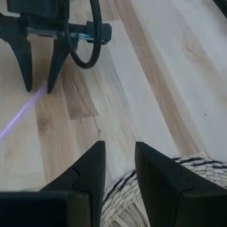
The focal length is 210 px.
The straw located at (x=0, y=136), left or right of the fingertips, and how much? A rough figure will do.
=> 14 centimeters left
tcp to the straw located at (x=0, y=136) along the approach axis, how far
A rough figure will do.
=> 14 centimeters
